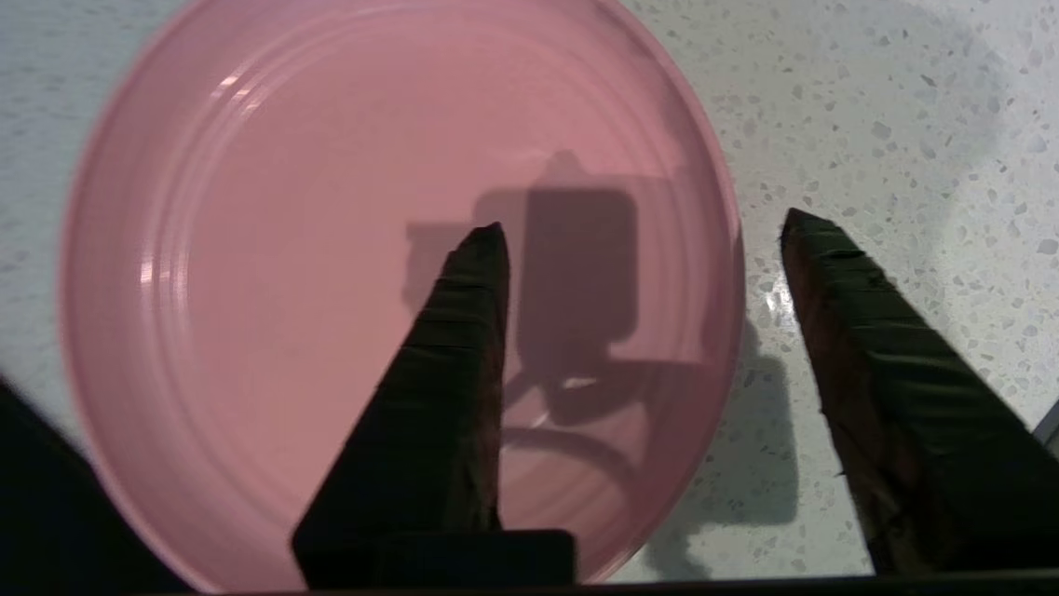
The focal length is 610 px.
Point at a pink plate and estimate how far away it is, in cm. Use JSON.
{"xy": [407, 89], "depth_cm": 18.7}
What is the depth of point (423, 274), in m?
0.186
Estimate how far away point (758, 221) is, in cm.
18.0
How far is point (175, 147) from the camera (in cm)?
19.0
